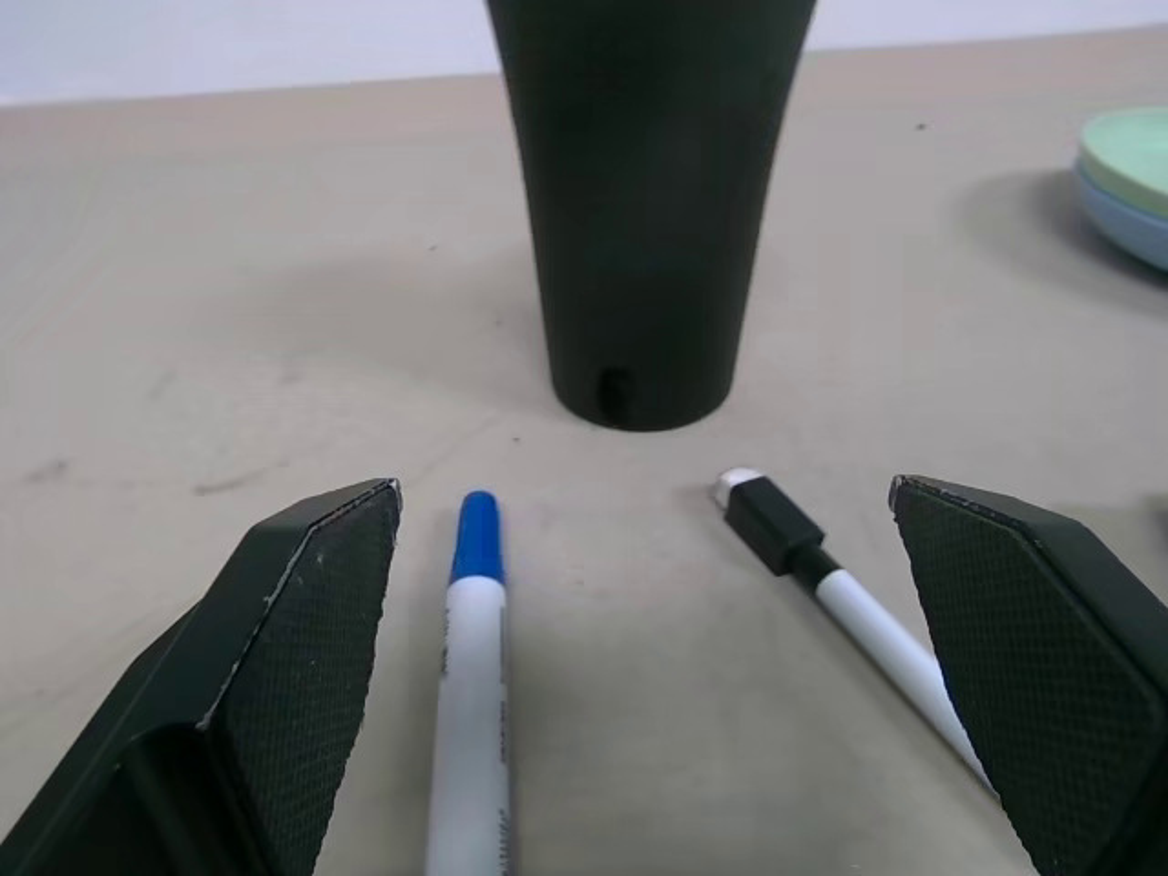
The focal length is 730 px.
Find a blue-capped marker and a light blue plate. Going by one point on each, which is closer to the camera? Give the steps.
Blue-capped marker: at (468, 844), depth ≈ 11.6 cm
Light blue plate: at (1134, 229), depth ≈ 27.6 cm
Depths: 11.6 < 27.6
Closer to the camera: blue-capped marker
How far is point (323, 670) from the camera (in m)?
0.074
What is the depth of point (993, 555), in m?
0.078
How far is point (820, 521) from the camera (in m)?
0.187
